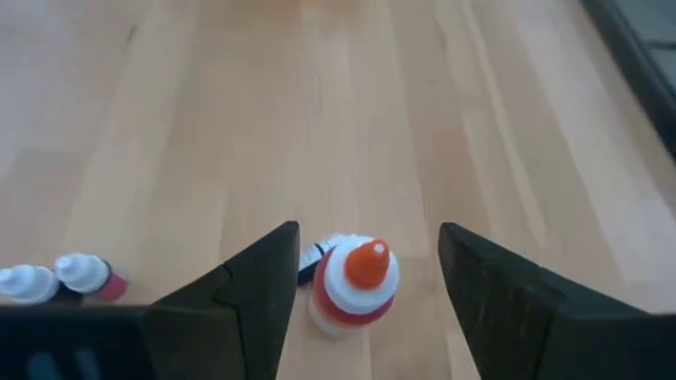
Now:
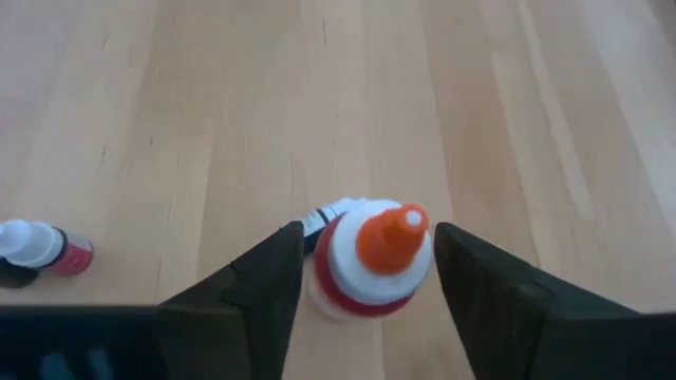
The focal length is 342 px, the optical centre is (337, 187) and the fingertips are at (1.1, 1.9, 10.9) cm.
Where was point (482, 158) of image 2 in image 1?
[453, 199]
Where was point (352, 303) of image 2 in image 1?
[343, 313]
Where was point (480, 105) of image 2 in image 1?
[451, 153]
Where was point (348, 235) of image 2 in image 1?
[338, 261]
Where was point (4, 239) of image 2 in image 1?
[69, 269]
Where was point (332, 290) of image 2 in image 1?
[327, 305]
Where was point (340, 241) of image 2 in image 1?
[333, 265]
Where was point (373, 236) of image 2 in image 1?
[356, 260]
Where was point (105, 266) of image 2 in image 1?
[136, 293]
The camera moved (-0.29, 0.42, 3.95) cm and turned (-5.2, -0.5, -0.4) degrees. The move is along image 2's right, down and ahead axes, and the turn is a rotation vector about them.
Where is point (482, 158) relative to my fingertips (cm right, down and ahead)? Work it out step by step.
Match in image 1: (453, 199)
Lens distortion: small
Corrected for the turn = (453, 199) rotated by (5.2, 0.5, 0.4) degrees = (456, 169)
Disparity in x = 456 − 482 = -26 px
Pixels from centre = 456 − 337 = 119 px
Depth = (focal length × move right − pixels from centre × move ahead) ÷ disparity = (342 × (-0.29) − 119 × 3.95) ÷ (-26) = (-99.18 − 470.05) ÷ (-26) = -569.23 ÷ (-26) = 21.9 cm
Right of the camera = (x − centre x) × depth ÷ focal length = (482 − 337) × 21.9 ÷ 342 = 9.3 cm
Down from the camera = (y − centre y) × depth ÷ focal length = (158 − 187) × 21.9 ÷ 342 = -1.9 cm
From the fingertips = (right, down, depth) − fingertips = (9.3, -1.9, 21.9) − (1.1, 1.9, 10.9) = (8.2, -3.8, 11.0) cm
Between the fingers? no
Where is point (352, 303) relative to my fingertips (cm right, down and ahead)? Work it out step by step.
Match in image 1: (343, 313)
Lens distortion: small
Corrected for the turn = (343, 313) rotated by (5.2, 0.5, 0.4) degrees = (345, 279)
Disparity in y = 279 − 303 = -24 px
Pixels from centre = 279 − 187 = 92 px
Depth = (focal length × move down − pixels from centre × move ahead) ÷ disparity = (342 × 0.42 − 92 × 3.95) ÷ (-24) = (143.64 − 363.4) ÷ (-24) = -219.76 ÷ (-24) = 9.2 cm
Right of the camera = (x − centre x) × depth ÷ focal length = (352 − 337) × 9.2 ÷ 342 = 0.4 cm
Down from the camera = (y − centre y) × depth ÷ focal length = (303 − 187) × 9.2 ÷ 342 = 3.1 cm
From the fingertips = (right, down, depth) − fingertips = (0.4, 3.1, 9.2) − (1.1, 1.9, 10.9) = (-0.7, 1.2, -1.7) cm
Between the fingers? yes
